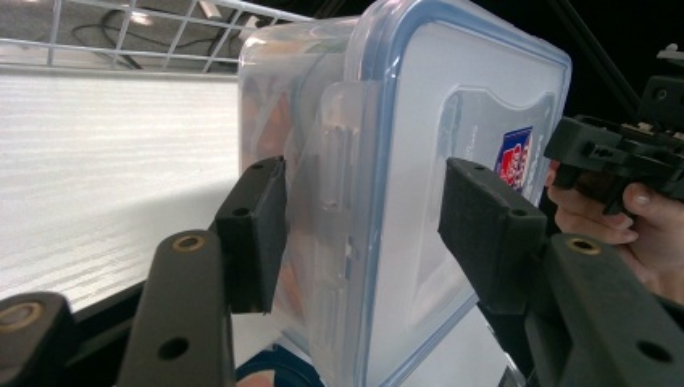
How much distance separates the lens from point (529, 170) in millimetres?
238

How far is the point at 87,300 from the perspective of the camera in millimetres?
272

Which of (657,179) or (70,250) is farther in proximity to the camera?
(70,250)

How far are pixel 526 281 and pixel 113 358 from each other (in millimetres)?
86

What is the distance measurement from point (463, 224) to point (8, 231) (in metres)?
0.331

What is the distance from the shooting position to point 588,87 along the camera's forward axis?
103.5cm

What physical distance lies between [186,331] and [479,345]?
64.3 centimetres

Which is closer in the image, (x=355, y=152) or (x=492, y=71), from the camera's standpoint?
(x=355, y=152)

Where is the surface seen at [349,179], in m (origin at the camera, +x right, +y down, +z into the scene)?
(0.002, -0.004, 0.102)

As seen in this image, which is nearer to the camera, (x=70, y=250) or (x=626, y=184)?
(x=626, y=184)

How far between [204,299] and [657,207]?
0.866 ft

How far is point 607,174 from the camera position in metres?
0.244

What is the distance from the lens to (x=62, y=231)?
0.930ft

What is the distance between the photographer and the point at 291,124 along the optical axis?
12.7cm

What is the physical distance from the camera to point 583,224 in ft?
0.867

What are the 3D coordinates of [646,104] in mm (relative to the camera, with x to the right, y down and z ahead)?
(216, -64, 247)

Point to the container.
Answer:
[404, 162]

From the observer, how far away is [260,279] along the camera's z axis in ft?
0.266
